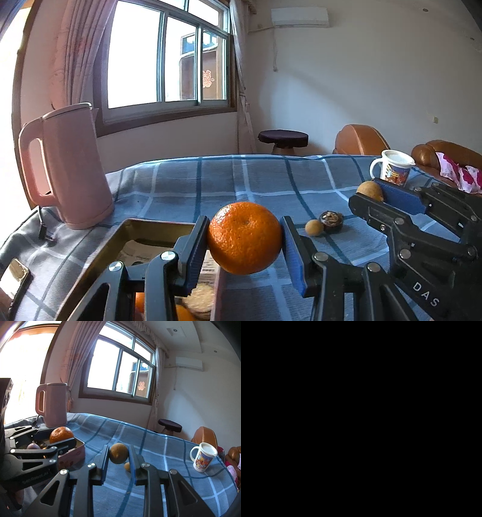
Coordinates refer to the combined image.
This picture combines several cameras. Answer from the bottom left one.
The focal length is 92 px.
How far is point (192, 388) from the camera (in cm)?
162.5
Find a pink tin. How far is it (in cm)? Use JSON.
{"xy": [72, 453], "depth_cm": 20.9}
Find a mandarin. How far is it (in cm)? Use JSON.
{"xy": [61, 434], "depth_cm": 13.1}
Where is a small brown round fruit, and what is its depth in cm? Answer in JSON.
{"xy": [118, 453], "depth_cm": 10.6}
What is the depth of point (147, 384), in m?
2.175
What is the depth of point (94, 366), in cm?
117.4
